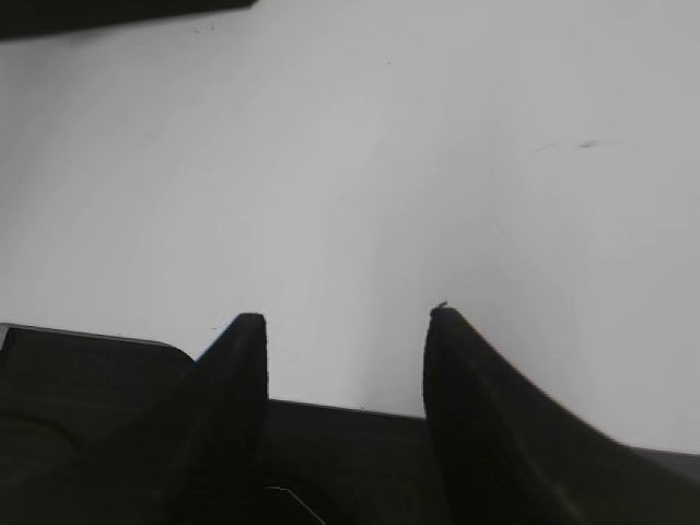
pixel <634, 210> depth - 32.3 cm
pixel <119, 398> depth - 30.4 cm
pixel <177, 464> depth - 6.6 cm
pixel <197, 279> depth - 32.9 cm
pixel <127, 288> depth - 33.1 cm
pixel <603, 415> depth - 28.5 cm
